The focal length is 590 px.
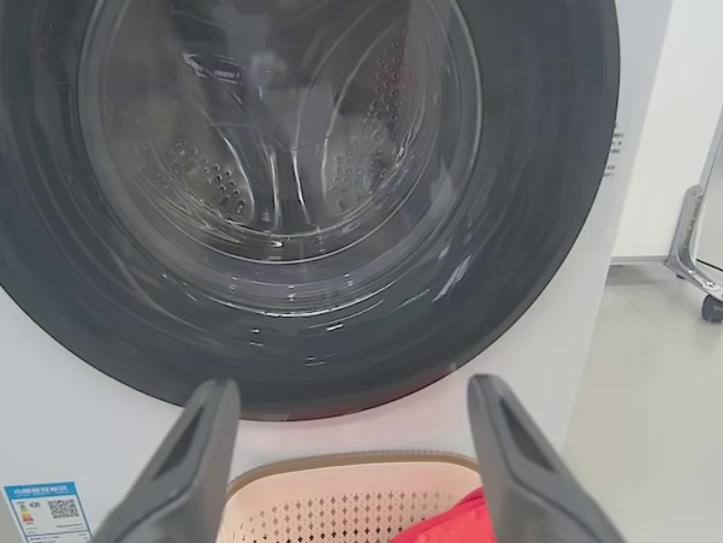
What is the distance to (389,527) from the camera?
0.57 metres

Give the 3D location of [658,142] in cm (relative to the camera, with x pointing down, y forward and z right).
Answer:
(-23.7, 111.5, 54.9)

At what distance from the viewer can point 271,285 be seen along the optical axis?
0.49 metres

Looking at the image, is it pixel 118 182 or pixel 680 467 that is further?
pixel 680 467

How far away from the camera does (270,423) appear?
20.54 inches

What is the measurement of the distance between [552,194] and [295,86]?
20.5cm

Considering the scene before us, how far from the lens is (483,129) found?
44.7 centimetres

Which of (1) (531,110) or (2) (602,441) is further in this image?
(2) (602,441)

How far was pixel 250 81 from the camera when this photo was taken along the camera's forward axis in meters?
0.44

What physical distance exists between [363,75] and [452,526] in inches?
14.21

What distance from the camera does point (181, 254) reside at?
46.7cm

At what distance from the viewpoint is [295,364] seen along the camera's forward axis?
0.46 m

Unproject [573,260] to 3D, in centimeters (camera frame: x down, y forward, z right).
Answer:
(-0.8, 50.6, 17.8)

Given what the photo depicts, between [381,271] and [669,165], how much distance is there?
887mm

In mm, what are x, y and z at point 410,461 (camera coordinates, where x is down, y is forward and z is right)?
(179, 553, 47)

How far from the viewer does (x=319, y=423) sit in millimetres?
532

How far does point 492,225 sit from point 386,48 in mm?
151

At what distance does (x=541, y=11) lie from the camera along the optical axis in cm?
38.8

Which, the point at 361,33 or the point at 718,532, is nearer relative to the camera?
the point at 361,33

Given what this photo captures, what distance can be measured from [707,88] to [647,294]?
1.322ft

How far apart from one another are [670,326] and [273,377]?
35.37 inches
